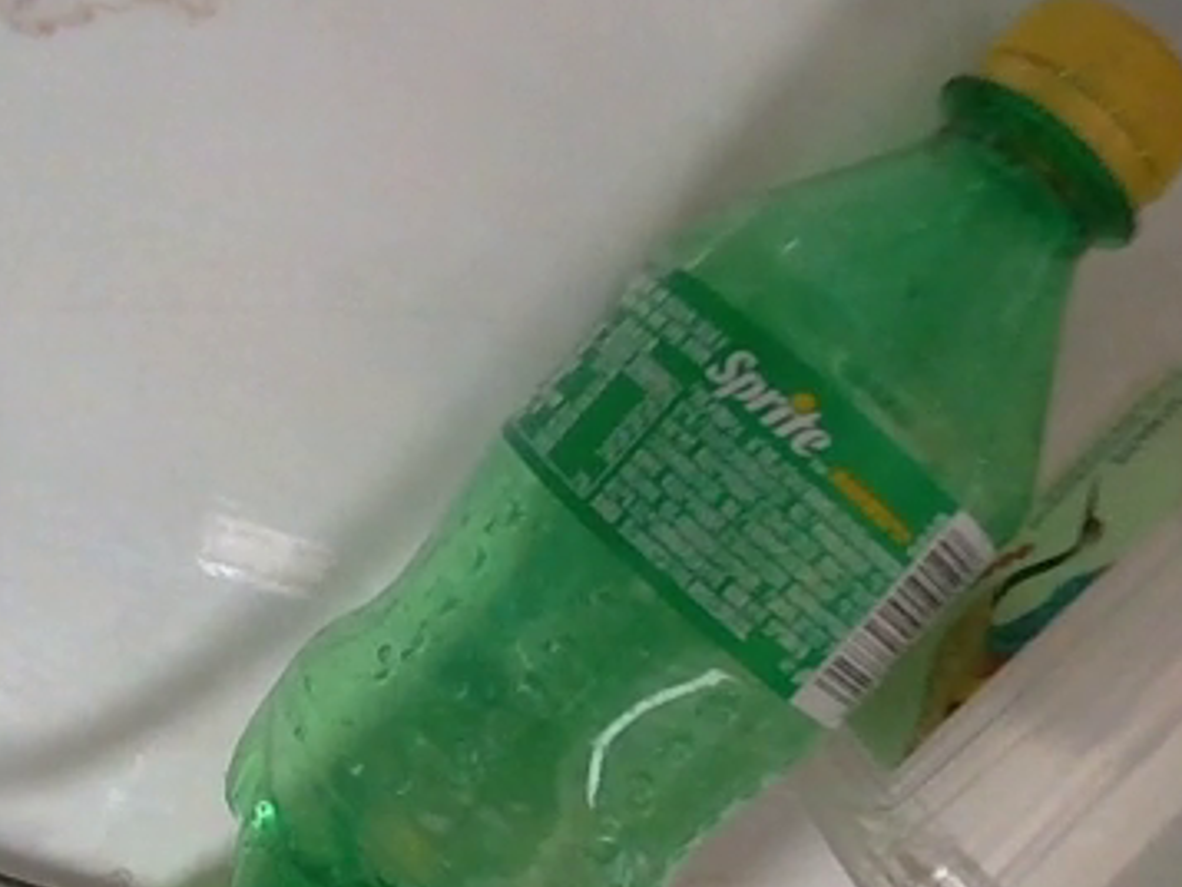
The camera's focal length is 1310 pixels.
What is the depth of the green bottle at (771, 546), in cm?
16.2
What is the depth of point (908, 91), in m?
0.192
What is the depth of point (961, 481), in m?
0.156
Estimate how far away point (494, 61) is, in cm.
19.0
